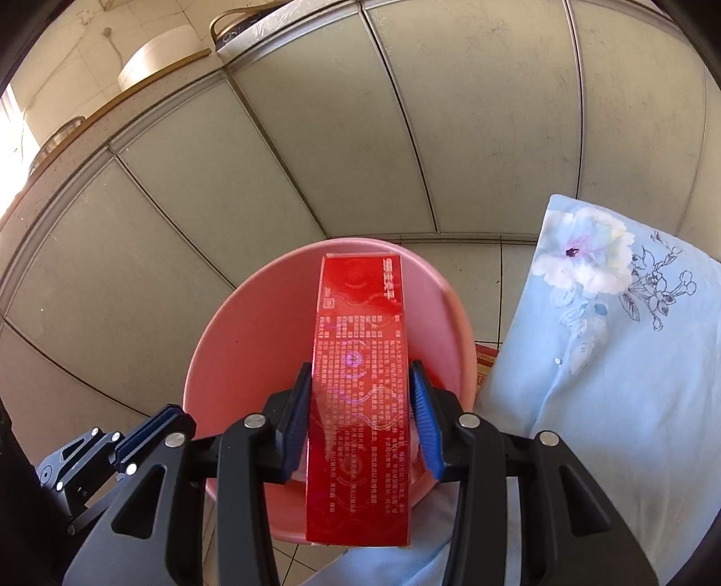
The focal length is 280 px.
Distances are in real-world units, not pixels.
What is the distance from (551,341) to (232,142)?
0.719 m

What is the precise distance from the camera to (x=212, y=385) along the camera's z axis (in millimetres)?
209

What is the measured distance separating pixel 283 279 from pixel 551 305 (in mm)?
216

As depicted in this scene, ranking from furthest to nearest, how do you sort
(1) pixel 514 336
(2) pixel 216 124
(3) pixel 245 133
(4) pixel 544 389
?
(3) pixel 245 133, (2) pixel 216 124, (1) pixel 514 336, (4) pixel 544 389

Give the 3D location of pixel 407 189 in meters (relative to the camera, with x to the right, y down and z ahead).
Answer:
(0.121, -0.281, 0.683)

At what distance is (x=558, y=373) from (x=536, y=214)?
0.649 meters

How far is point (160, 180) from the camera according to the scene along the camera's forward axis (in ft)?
1.337

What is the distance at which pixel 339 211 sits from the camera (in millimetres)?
822

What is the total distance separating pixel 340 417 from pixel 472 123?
1.983ft

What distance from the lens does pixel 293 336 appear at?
0.928 ft

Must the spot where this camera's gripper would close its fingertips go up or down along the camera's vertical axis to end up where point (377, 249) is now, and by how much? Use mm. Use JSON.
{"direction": "up", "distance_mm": 73}

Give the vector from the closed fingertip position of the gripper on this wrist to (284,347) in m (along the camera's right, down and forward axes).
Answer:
(-0.081, 0.016, 0.152)

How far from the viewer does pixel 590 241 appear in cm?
13.9

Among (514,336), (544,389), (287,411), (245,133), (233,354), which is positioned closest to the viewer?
(287,411)

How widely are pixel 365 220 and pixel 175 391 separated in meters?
0.695

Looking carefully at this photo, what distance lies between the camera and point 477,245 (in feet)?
2.517

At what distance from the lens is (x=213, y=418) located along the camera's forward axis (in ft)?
0.639

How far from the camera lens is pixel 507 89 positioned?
1.211 ft

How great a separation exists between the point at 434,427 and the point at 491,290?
0.686m

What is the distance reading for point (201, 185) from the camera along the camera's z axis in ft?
1.634

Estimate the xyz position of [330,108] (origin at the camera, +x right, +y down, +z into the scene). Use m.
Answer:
(-0.072, -0.440, 0.535)

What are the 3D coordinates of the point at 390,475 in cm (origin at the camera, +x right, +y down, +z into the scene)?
(1.1, 6.6, 8.7)

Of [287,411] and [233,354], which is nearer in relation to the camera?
[287,411]

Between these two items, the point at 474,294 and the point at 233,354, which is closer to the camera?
the point at 233,354

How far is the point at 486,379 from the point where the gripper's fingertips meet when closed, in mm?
67

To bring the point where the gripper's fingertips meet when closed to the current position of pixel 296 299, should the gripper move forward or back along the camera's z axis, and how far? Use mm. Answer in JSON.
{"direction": "forward", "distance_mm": 134}

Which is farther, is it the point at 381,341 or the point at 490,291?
the point at 490,291
